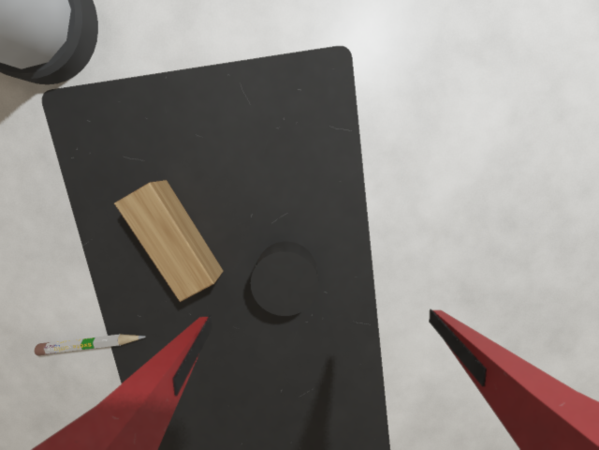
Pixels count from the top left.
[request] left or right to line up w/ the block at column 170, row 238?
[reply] left
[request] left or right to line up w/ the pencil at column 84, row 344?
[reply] left
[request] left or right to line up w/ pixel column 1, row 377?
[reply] left
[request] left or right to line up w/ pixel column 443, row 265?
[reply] right
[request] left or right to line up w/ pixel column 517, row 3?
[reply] right
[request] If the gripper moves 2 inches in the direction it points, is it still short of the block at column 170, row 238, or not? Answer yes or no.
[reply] yes
